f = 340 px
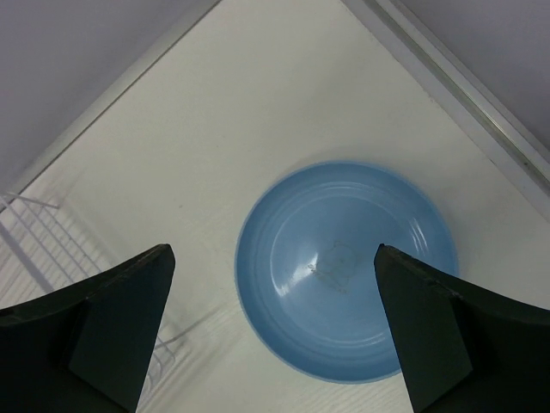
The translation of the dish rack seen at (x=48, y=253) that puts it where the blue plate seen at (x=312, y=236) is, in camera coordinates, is 321 mm to the right, 31 mm up and 92 mm back.
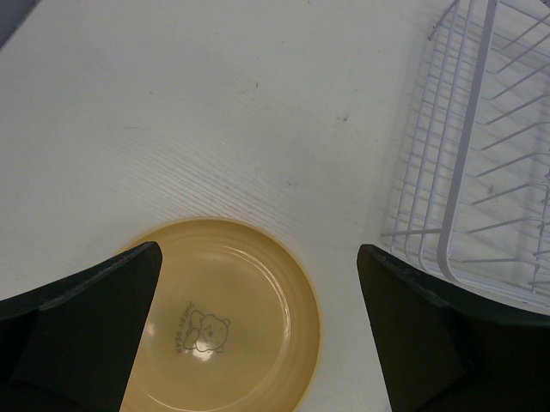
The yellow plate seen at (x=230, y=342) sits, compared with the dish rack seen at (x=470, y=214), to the left in the photo.
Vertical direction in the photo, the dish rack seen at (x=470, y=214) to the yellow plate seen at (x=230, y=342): down.
